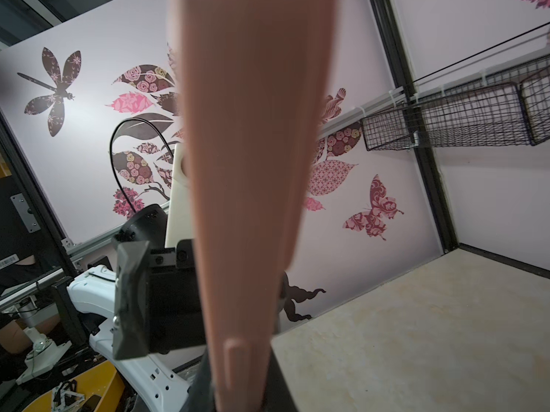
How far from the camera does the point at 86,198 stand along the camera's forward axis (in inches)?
23.87

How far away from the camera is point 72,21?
0.551 metres

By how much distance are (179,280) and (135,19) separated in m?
0.719

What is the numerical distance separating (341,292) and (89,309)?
67.6 cm

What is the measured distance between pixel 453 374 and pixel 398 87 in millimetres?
641

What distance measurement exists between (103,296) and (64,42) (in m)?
0.626

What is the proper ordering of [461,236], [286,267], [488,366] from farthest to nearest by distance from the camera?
[461,236] > [488,366] > [286,267]

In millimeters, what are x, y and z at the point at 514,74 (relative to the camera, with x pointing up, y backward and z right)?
(226, -523, 431)

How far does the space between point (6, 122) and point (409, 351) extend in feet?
3.509

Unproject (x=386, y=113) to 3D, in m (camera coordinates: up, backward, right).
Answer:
(0.243, -0.743, 0.302)

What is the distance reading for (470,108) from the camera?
0.624 m

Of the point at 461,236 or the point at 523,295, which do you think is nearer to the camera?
the point at 523,295

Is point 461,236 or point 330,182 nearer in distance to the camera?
point 330,182

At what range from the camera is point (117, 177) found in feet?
2.030

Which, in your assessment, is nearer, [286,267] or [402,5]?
[286,267]

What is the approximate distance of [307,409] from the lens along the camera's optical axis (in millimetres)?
504

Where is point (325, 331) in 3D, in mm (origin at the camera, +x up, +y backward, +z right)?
(-300, -670, 121)

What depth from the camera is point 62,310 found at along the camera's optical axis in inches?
14.96

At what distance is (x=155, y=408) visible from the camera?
381 millimetres

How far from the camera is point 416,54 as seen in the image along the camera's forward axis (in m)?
0.700

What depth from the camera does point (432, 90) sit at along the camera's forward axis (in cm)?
67.7

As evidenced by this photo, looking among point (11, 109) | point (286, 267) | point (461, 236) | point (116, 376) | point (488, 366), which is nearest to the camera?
point (286, 267)

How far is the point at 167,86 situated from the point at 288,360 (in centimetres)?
72.6
